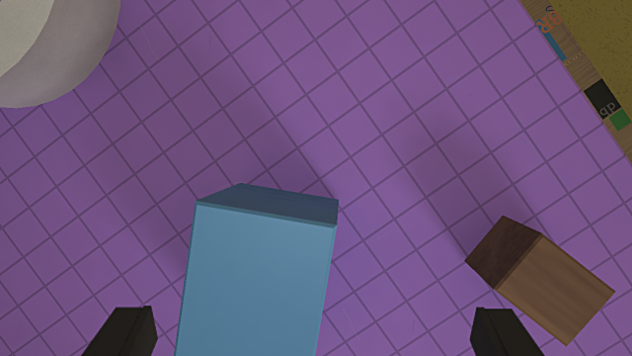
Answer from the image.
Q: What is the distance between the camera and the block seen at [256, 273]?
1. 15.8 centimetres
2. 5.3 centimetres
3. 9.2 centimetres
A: 1.
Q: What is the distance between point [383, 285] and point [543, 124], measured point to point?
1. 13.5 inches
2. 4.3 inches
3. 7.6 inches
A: 2.
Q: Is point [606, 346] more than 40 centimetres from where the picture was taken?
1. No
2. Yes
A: 1.
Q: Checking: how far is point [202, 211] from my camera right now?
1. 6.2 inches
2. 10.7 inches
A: 1.
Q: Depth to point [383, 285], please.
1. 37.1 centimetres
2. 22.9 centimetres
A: 2.
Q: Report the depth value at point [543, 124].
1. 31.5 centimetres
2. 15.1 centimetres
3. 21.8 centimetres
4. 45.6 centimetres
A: 3.
